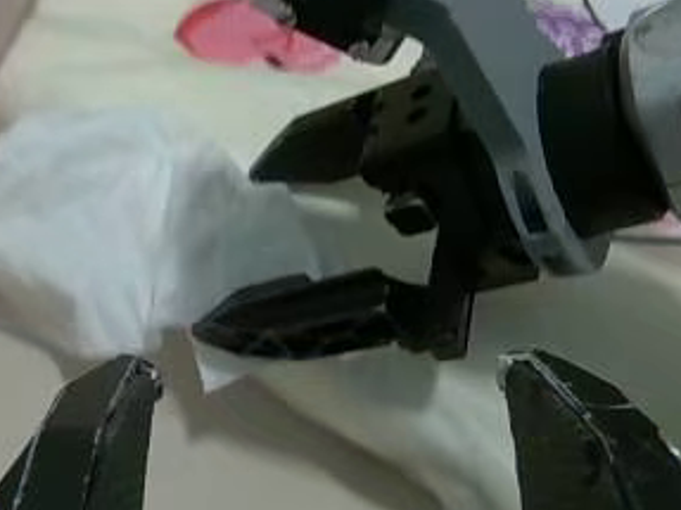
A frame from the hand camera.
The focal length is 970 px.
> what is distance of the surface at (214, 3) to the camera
I'd estimate 44.9 cm.
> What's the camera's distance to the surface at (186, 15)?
Around 44.1 cm.
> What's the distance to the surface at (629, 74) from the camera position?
About 23.8 cm.
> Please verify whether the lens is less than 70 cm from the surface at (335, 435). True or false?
True
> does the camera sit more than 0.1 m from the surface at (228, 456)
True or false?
True
